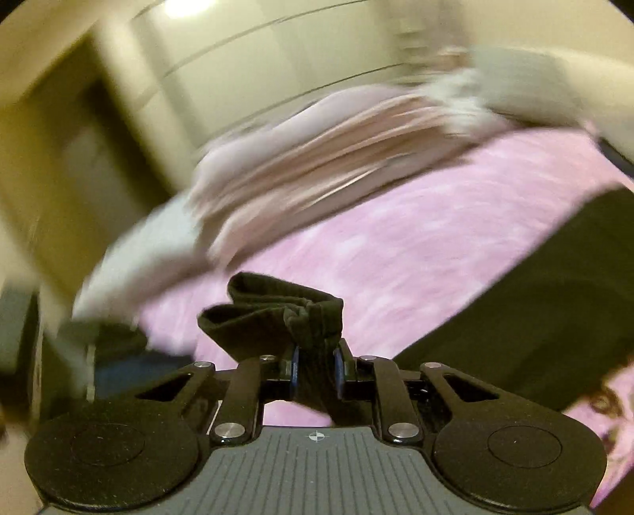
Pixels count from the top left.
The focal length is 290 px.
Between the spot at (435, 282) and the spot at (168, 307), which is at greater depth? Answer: the spot at (168, 307)
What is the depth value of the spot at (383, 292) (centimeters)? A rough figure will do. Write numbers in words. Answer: forty-four centimetres
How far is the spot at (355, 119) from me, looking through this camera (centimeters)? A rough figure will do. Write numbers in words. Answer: sixty-three centimetres
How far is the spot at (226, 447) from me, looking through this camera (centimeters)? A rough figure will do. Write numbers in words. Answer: six centimetres
